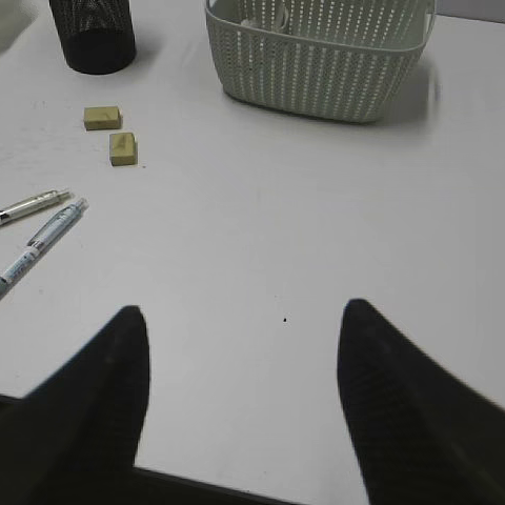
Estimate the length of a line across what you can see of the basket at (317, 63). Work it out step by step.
Physical size ≈ 18.7 cm
Edge pixels: (214, 62), (418, 62)
Size in pixels = 418 − 214 = 204 px
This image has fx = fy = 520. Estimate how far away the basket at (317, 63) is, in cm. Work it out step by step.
Depth = focal length × physical size / size in pixels = 520 × 18.7 / 204 = 47.7 cm
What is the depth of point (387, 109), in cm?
52.4
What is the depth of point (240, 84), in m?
0.503
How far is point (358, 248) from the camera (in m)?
0.415
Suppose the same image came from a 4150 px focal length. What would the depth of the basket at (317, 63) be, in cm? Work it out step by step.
Depth = focal length × physical size / size in pixels = 4150 × 18.7 / 204 = 380.4 cm
